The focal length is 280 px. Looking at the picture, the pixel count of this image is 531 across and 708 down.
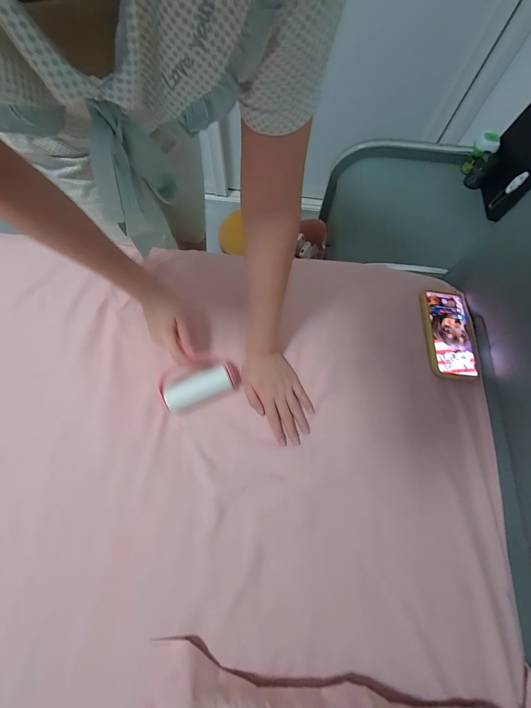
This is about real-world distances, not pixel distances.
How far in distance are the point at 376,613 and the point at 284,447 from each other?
0.233 m

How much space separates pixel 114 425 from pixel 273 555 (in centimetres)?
31.1

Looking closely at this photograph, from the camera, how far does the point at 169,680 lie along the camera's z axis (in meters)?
0.325

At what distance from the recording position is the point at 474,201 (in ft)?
2.513

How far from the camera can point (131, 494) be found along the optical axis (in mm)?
426

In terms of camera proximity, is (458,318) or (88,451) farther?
(458,318)

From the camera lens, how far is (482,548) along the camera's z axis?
1.278ft

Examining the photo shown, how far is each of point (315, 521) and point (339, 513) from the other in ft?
0.122

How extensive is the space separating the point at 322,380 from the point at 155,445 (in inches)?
11.41

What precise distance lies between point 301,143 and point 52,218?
11.79 inches

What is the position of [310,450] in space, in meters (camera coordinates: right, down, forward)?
(0.070, 0.150, 0.433)

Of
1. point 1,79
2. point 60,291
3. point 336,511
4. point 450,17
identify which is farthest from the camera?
point 450,17

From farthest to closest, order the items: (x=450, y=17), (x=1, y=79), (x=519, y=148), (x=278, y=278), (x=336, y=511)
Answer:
(x=450, y=17) > (x=519, y=148) > (x=336, y=511) > (x=278, y=278) > (x=1, y=79)

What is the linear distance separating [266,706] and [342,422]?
12.92 inches

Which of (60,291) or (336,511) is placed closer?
(336,511)

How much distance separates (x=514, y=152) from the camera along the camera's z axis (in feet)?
2.298

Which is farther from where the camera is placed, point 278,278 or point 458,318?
point 458,318

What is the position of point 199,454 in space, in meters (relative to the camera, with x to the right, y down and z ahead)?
(-0.101, 0.154, 0.427)

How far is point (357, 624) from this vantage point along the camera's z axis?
359mm

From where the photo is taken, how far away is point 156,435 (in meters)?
0.443

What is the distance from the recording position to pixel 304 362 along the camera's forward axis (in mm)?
481

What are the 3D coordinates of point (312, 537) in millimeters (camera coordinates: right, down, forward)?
(66, 259, 394)

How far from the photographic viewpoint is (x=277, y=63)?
202 mm
